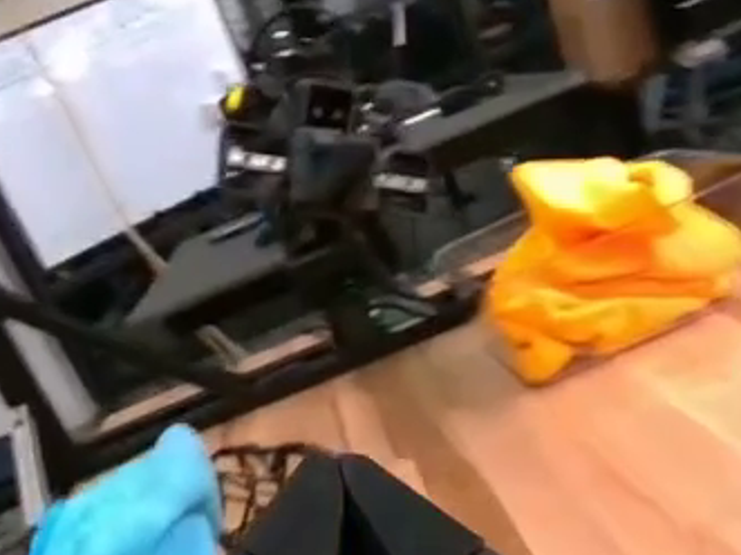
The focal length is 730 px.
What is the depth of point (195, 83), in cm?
316.8
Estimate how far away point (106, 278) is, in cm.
319.3
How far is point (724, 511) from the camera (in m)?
0.390
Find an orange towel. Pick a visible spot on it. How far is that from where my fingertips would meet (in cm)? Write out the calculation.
Where the fingertips would meet: pixel (347, 487), depth ≈ 10.9 cm
Orange towel: pixel (627, 256), depth ≈ 56.2 cm
Forward = object depth − fingertip depth = 56.2 − 10.9 = 45.3 cm
Right of the fingertips ≈ 26.1 cm
Down from the fingertips ≈ -10.1 cm
Distance = √(forward² + right² + down²) = √(45.3² + 26.1² + (-10.1)²) = 53.2 cm
